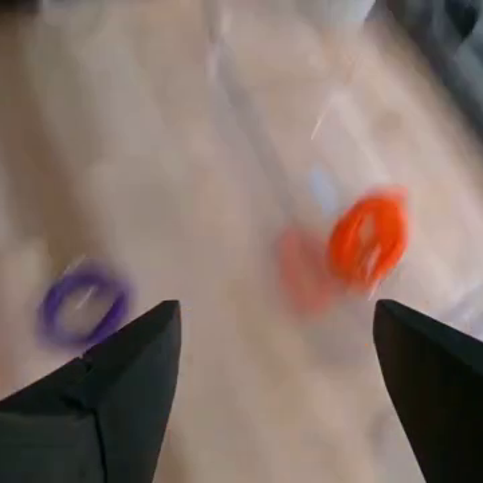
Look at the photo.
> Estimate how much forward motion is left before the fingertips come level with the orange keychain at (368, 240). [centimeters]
19.3 centimeters.
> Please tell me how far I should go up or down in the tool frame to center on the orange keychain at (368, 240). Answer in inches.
Down by 2.0 inches.
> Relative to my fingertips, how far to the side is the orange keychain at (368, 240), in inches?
Right by 3.1 inches.
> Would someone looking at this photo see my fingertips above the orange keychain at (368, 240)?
No.
